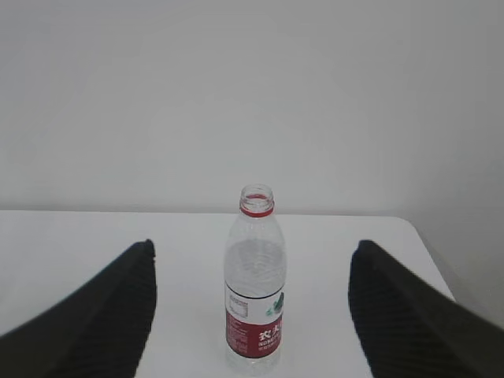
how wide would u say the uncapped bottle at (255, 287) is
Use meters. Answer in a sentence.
To grasp the uncapped bottle at (255, 287), the gripper must open about 0.060 m.
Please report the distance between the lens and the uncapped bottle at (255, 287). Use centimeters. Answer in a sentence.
From the lens, the uncapped bottle at (255, 287) is about 36.3 cm away.
